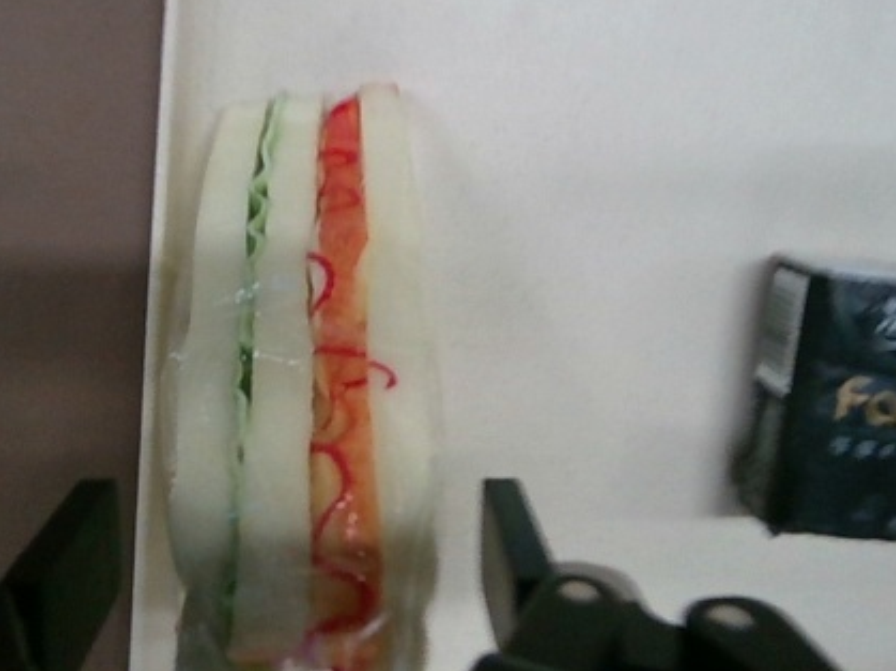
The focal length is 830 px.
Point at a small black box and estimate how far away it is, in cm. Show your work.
Position in the image: (879, 396)
Endpoints: (840, 537), (890, 279)
Apparent size = √((890 - 840)² + (537 - 279)²) = 263 px
True size ≈ 6.9 cm
Depth = focal length · true size / apparent size = 830 · 6.9 / 263 = 21.8 cm
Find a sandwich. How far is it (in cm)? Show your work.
Position in the image: (304, 415)
Endpoints: (170, 418), (437, 408)
Apparent size = √((437 - 170)² + (418 - 408)²) = 267 px
True size ≈ 5.2 cm
Depth = focal length · true size / apparent size = 830 · 5.2 / 267 = 16.2 cm
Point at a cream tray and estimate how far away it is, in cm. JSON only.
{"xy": [614, 97], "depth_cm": 22.7}
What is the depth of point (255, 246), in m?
0.180
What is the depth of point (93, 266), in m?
0.227
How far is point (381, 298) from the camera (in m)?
0.175
